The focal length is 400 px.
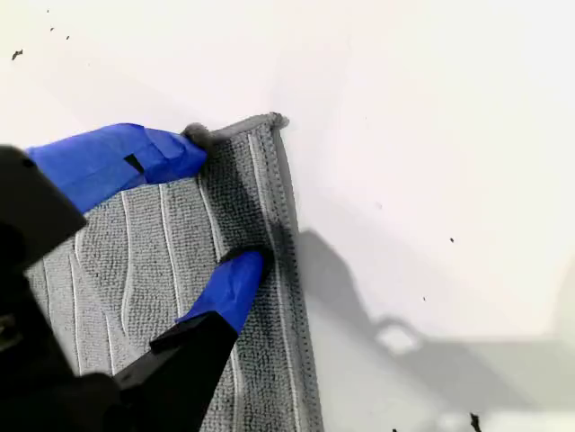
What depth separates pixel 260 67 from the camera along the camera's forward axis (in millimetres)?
141

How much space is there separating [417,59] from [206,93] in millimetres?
78

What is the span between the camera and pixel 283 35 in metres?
0.136

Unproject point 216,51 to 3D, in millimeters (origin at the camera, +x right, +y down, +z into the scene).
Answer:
(-27, -60, 149)

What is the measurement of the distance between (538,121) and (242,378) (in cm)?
13.2

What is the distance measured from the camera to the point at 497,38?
4.19 inches

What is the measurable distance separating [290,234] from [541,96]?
84 mm

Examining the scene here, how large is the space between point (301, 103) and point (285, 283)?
6.3 cm

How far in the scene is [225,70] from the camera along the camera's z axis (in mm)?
148

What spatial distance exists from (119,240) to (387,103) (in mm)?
127

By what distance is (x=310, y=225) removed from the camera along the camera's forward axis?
14.0 centimetres

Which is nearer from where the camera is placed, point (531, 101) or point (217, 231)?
point (531, 101)

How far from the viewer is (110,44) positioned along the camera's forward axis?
176 mm

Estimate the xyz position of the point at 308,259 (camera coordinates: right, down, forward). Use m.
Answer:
(0.006, 0.016, 0.143)

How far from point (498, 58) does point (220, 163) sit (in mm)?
92

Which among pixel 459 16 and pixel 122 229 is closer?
pixel 459 16

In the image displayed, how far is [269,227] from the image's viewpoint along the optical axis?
14.4 cm

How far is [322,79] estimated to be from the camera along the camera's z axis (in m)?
0.131

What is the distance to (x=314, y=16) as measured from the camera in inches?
5.10

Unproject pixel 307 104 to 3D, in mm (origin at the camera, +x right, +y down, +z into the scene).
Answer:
(6, -37, 135)

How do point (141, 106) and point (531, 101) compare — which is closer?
point (531, 101)
